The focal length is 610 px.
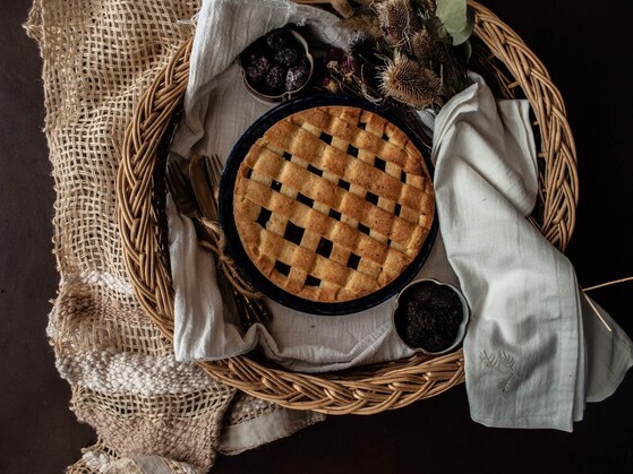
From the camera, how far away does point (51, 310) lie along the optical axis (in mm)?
1154

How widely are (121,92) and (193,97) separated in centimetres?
19

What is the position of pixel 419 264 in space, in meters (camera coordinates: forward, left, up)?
(1.04, -0.18, -0.05)

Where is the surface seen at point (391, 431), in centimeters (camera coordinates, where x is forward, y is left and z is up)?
(120, -15, -38)

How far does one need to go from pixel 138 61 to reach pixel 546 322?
85 centimetres

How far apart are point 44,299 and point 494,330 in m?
0.85

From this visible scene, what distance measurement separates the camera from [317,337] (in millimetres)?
1068

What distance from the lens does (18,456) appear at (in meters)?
1.17

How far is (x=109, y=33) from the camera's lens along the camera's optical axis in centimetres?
112

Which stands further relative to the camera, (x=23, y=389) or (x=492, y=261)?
(x=23, y=389)

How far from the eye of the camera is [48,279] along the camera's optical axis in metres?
1.19

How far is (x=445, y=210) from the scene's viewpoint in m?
1.01

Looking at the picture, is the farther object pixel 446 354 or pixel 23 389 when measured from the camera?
pixel 23 389

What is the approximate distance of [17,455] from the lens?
1173 millimetres

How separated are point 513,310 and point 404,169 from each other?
0.29m

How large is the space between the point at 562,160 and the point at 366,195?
0.32 meters

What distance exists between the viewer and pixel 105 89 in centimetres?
113

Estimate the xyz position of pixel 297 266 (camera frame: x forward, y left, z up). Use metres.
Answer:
(1.00, 0.03, -0.05)

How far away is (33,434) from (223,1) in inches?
34.9

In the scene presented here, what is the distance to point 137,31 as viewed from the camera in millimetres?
1113
